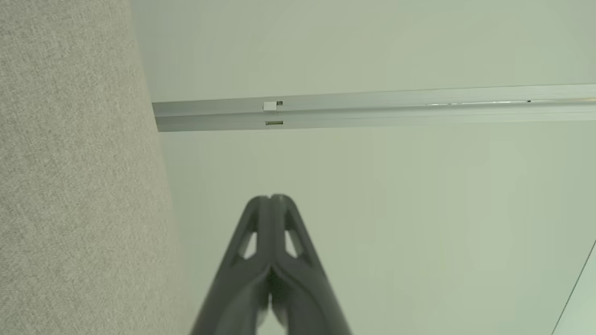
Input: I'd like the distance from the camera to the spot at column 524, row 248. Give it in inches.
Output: Somewhere near 38 in.
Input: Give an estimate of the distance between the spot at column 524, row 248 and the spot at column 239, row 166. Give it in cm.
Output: The distance is about 71 cm.
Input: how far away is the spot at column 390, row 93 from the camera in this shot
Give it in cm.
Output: I'd estimate 77 cm.
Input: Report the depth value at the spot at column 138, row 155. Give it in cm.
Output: 37 cm or so.
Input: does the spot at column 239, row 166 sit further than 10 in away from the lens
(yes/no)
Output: yes
